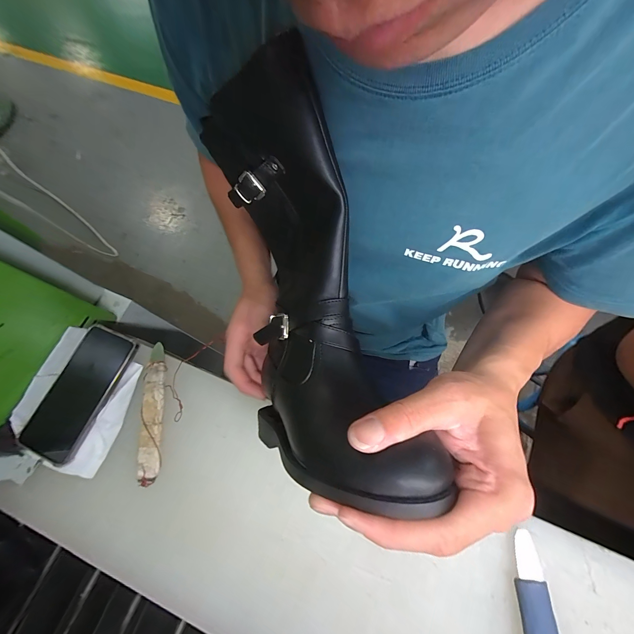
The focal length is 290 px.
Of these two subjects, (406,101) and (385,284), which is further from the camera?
(385,284)

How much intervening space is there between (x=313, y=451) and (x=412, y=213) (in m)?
0.199

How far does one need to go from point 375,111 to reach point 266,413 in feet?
0.917

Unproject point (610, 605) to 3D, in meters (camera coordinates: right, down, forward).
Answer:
(0.302, 0.297, 0.296)

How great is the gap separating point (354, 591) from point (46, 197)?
215.5cm

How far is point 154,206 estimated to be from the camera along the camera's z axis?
54.85 inches

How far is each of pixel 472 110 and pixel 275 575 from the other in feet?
1.531

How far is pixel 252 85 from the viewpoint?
18.9 centimetres

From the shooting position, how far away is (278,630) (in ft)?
1.020

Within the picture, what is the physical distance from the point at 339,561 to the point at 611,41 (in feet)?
1.494

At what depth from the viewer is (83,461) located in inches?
13.76

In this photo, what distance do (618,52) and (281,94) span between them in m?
0.177

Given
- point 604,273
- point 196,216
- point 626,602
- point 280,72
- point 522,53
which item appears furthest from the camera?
point 196,216

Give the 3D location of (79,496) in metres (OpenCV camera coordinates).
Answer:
(-0.284, 0.213, 0.343)

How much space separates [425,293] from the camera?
311 mm

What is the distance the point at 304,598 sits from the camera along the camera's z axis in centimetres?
31.6

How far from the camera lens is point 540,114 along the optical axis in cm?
16.2

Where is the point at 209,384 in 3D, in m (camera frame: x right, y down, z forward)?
(-0.141, 0.089, 0.379)

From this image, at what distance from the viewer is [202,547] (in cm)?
34.0

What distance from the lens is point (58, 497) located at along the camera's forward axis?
342 millimetres

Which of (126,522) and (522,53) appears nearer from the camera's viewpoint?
(522,53)

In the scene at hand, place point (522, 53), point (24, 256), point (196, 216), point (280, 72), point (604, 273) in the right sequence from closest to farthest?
1. point (522, 53)
2. point (280, 72)
3. point (604, 273)
4. point (24, 256)
5. point (196, 216)

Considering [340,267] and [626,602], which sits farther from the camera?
[626,602]
